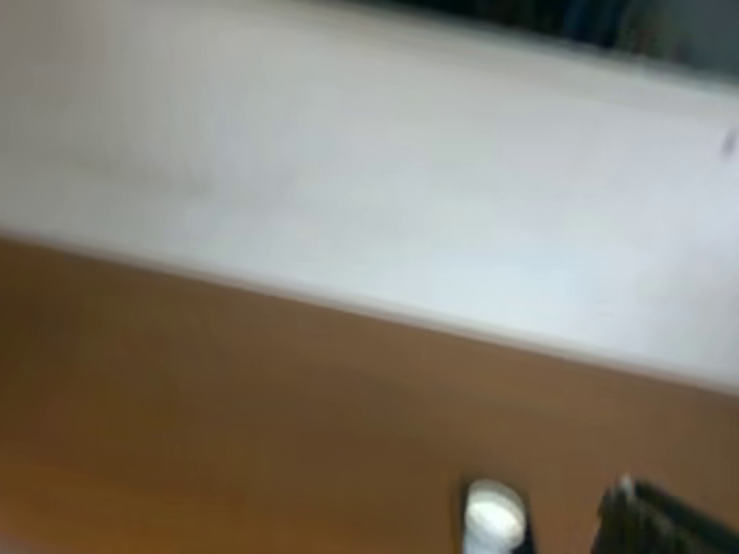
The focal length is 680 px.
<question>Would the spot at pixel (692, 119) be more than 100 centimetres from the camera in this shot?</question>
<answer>no</answer>
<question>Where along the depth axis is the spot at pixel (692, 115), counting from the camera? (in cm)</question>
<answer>85.0 centimetres</answer>
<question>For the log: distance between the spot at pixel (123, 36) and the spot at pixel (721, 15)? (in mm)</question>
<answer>709 millimetres</answer>
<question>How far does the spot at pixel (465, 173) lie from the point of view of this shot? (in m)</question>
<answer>0.879 metres</answer>
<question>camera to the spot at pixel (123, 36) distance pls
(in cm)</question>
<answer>79.2 centimetres</answer>
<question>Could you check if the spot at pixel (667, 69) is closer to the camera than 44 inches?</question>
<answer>yes</answer>
